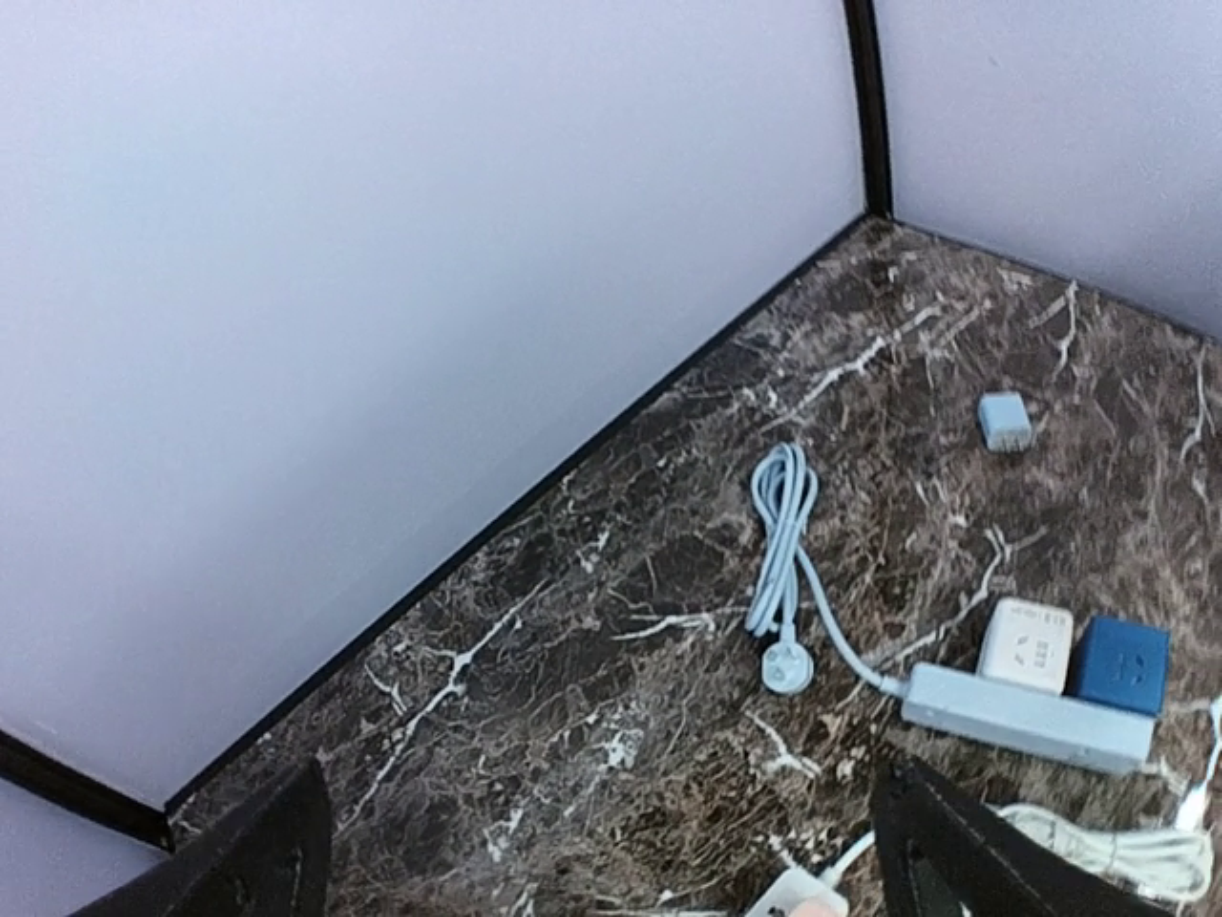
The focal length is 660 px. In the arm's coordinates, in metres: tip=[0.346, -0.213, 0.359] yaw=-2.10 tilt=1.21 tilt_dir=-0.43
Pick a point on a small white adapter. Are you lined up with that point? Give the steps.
Small white adapter: pixel (1028, 639)
Spot straight below the gripper: below the image
Gap right in the image ≈ 0.198 m
Gap up in the image ≈ 0.134 m
Image right, in the arm's axes = (cos(yaw), sin(yaw)) = (cos(-2.10), sin(-2.10)) = (-0.505, -0.863)
Image up, in the arm's axes = (-sin(yaw), cos(yaw)) = (0.863, -0.505)
Move = gap right * image right + gap up * image up = 0.198 * (-0.505, -0.863) + 0.134 * (0.863, -0.505) = (0.016, -0.239) m
Goal = tip + move = (0.346, -0.213) + (0.016, -0.239) = (0.362, -0.452) m
Distance to move = sqrt(0.016^2 + (-0.239)^2) = 0.240 m
Lined up (within 0.02 m)? 0.240 >= 0.02, so no
